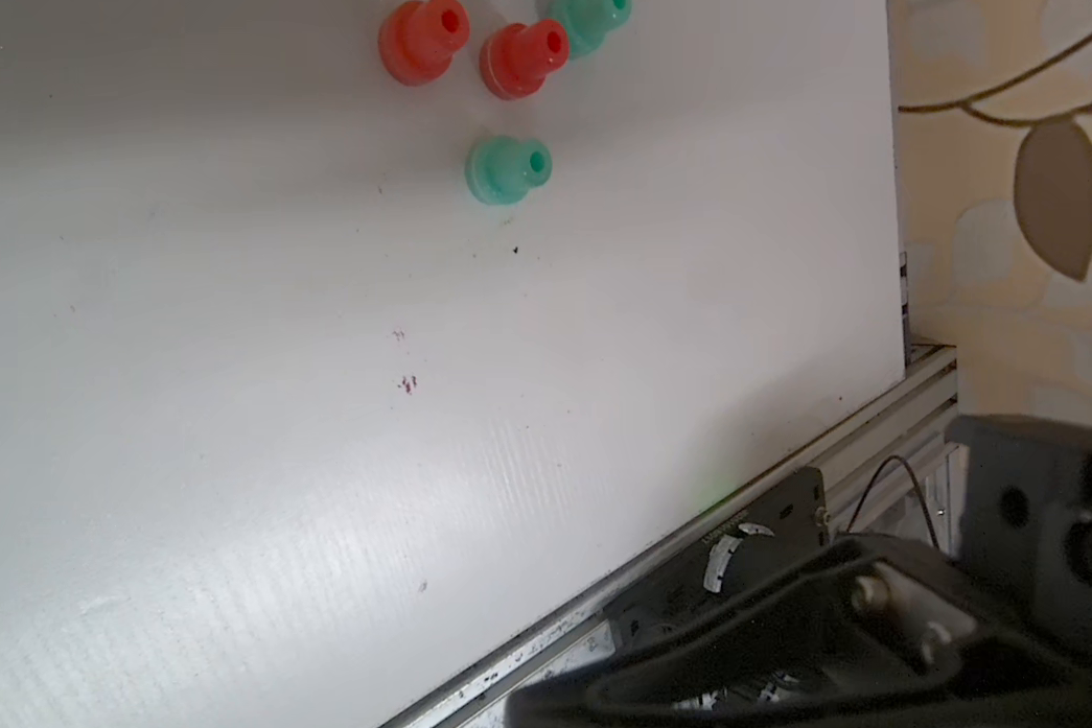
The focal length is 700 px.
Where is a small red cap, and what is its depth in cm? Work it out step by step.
Position in the image: (527, 52)
Endpoints: (489, 88), (555, 22)
Span in pixels = √((555 - 489)² + (88 - 22)²) = 93 px
True span ≈ 3.9 cm
Distance = focal length × true span / span in pixels = 700 × 3.9 / 93 = 29.4 cm
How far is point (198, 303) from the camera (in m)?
0.25
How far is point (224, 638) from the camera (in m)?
0.28
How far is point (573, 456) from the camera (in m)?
0.37
